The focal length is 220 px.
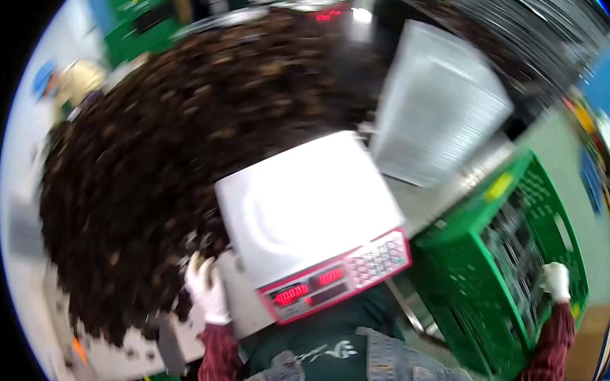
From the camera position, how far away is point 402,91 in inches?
14.74

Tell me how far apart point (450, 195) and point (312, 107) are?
45.7cm

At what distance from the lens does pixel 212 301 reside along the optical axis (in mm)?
388

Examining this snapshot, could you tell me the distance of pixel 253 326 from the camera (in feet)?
1.362

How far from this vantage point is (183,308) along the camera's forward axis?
412mm

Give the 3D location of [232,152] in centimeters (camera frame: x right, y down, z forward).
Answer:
(-17.8, -9.2, 50.5)

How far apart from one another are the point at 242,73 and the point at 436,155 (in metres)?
0.459

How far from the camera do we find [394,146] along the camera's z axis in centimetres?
47.1

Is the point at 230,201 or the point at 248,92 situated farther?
the point at 248,92

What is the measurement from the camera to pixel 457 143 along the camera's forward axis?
0.343 meters

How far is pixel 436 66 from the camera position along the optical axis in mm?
260

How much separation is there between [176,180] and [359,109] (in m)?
0.522

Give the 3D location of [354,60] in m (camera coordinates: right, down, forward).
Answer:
(0.136, -0.391, 0.558)

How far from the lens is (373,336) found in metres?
0.248

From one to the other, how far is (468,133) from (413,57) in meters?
0.183

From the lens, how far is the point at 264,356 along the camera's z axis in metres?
0.389

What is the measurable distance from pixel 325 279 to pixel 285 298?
85mm

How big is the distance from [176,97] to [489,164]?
930 millimetres

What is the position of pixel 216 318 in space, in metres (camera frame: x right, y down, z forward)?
(-0.194, 0.261, 0.373)
